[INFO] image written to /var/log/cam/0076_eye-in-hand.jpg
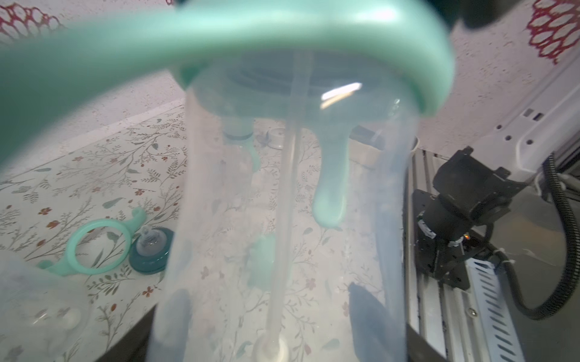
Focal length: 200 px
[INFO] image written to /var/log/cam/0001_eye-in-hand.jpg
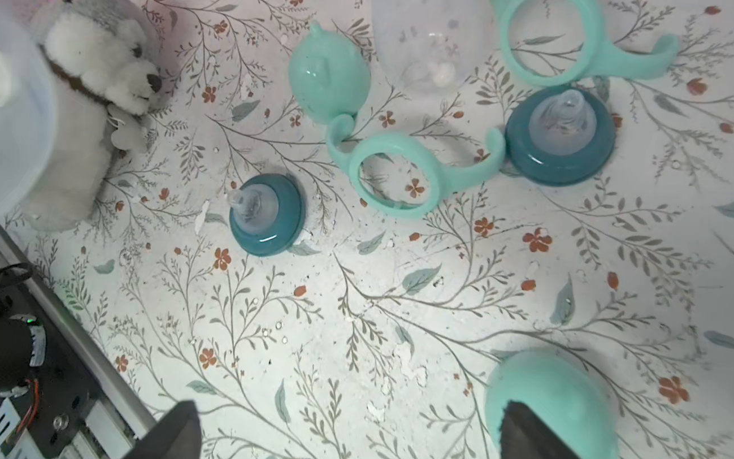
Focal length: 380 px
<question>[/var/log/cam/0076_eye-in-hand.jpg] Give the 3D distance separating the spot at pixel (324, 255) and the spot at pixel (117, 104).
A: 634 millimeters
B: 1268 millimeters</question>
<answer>A</answer>
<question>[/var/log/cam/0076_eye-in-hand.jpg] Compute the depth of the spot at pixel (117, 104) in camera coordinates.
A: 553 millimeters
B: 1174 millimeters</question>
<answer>A</answer>
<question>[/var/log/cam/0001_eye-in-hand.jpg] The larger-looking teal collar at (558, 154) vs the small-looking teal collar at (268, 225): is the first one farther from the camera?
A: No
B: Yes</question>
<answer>A</answer>
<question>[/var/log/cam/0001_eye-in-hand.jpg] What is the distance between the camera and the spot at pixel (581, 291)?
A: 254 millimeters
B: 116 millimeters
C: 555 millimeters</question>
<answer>A</answer>
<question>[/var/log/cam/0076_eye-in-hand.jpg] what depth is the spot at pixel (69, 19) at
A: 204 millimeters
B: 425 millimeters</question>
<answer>B</answer>
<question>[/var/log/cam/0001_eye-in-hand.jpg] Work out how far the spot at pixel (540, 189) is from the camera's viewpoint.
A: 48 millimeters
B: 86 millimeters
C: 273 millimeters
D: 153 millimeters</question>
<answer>C</answer>
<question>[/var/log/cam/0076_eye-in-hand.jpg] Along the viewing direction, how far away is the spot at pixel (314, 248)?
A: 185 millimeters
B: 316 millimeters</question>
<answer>B</answer>
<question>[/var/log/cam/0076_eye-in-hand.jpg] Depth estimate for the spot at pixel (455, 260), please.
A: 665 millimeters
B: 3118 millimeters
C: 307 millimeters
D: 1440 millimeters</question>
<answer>C</answer>
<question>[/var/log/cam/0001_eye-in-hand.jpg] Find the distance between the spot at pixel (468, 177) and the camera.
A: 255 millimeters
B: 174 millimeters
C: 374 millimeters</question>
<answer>A</answer>
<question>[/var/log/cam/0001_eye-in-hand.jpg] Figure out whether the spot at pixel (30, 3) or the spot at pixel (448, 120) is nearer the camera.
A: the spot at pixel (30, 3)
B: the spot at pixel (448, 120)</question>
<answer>B</answer>
